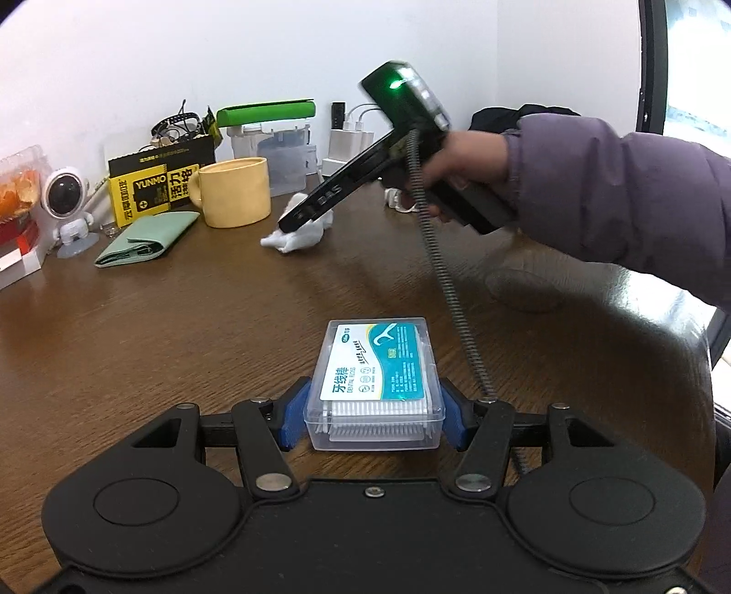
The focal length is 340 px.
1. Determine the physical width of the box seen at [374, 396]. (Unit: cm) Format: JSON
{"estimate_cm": 5.4}
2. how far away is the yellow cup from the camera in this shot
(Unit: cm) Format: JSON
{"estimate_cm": 38.5}
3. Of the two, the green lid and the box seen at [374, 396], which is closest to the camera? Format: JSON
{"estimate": "box"}
